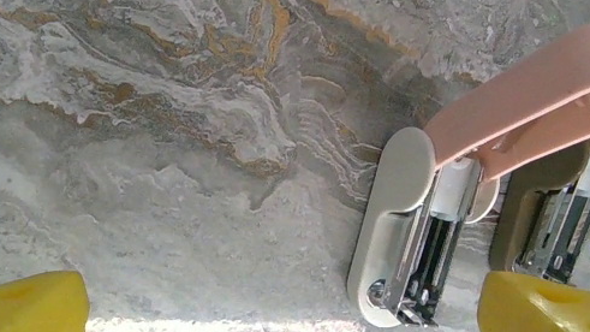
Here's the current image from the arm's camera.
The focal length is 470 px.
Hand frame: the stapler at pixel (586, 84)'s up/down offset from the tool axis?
up: 3.7 cm
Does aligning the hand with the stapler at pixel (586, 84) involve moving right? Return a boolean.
true
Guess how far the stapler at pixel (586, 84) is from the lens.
9.6 cm
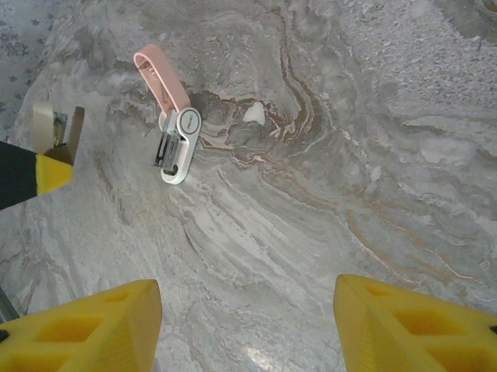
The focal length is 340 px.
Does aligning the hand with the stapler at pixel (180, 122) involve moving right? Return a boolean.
false
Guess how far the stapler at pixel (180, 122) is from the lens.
27.6 cm
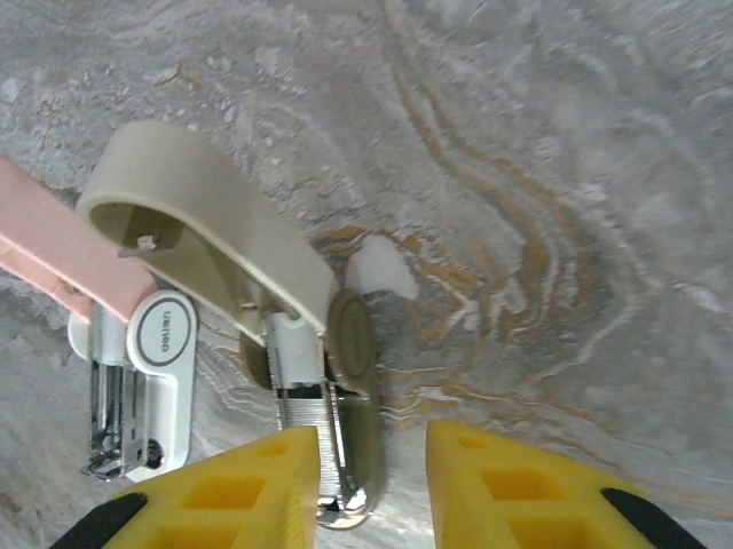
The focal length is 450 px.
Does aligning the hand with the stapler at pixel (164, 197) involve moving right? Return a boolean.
false
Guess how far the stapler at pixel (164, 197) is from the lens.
6.5 cm
